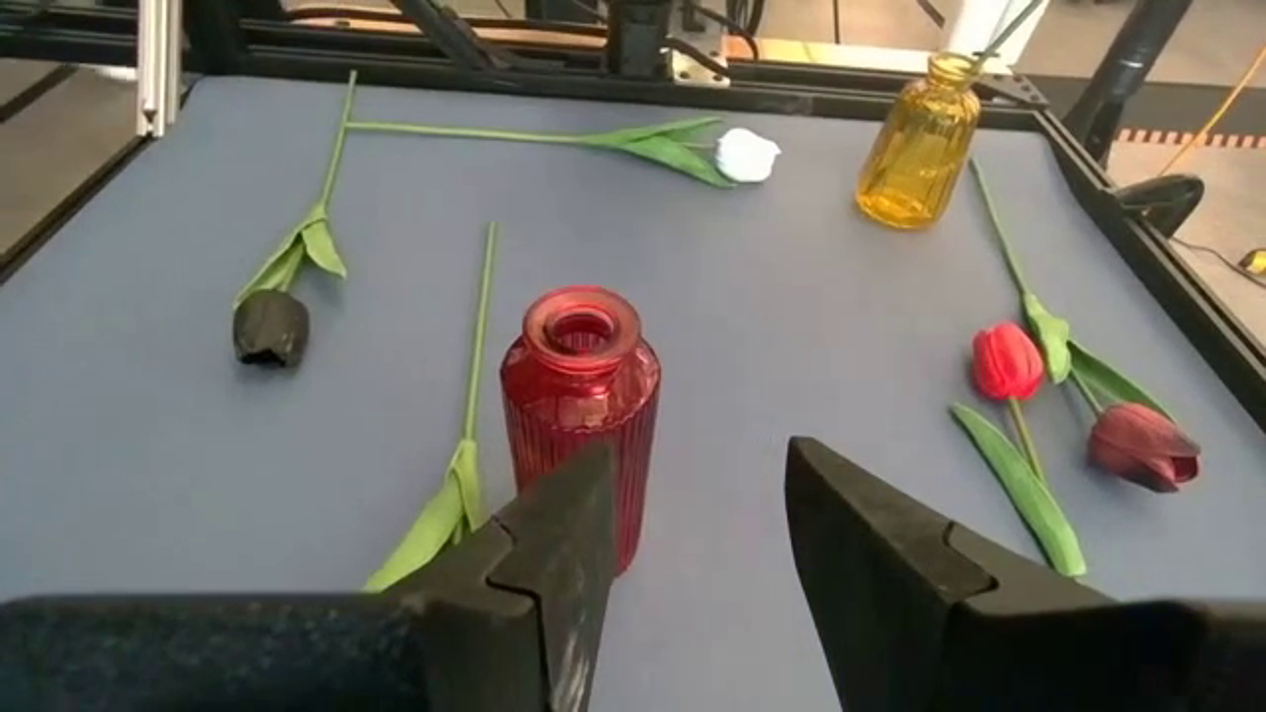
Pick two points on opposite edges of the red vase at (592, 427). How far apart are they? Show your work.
True size ≈ 4.6 cm
Edge pixels: (506, 416), (652, 435)
Size in the image = √((652 − 506)² + (435 − 416)²) = 147 px
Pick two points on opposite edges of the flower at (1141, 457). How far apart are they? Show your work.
True size ≈ 3.4 cm
Edge pixels: (1131, 481), (1160, 417)
Size in the image = √((1160 − 1131)² + (481 − 417)²) = 70 px
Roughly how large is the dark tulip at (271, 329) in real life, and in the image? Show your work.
True size ≈ 3.9 cm
Edge pixels: (271, 291), (271, 364)
Size in the image = 364 − 291 = 73 px
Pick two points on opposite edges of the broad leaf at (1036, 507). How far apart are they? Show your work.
True size ≈ 9.2 cm
Edge pixels: (972, 409), (1081, 574)
Size in the image = √((1081 − 972)² + (574 − 409)²) = 198 px
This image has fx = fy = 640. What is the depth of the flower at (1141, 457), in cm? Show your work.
Distance = focal length × true size / size in the image = 640 × 3.4 / 70 = 31.1 cm
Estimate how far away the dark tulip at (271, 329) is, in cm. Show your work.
Distance = focal length × true size / size in the image = 640 × 3.9 / 73 = 34.2 cm
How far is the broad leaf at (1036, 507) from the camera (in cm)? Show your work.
Distance = focal length × true size / size in the image = 640 × 9.2 / 198 = 29.7 cm
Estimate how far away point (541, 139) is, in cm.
51.1
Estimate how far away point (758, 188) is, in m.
0.49
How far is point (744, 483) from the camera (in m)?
0.31
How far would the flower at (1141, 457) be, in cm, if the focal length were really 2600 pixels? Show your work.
Distance = focal length × true size / size in the image = 2600 × 3.4 / 70 = 126.3 cm
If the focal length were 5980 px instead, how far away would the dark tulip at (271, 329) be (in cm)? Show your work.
Distance = focal length × true size / size in the image = 5980 × 3.9 / 73 = 319.5 cm
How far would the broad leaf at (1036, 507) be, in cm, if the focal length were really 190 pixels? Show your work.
Distance = focal length × true size / size in the image = 190 × 9.2 / 198 = 8.8 cm
